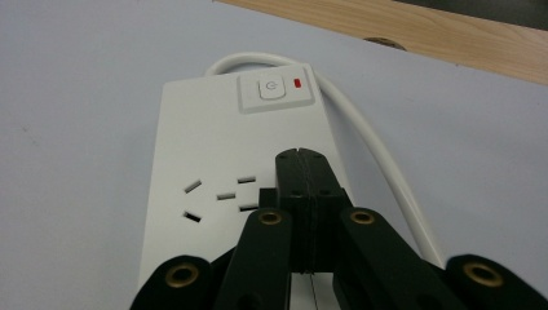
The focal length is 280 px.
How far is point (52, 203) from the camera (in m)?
0.151
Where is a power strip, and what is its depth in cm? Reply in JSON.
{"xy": [238, 116], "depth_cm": 14.2}
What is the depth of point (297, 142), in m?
0.131
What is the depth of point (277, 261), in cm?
5.7
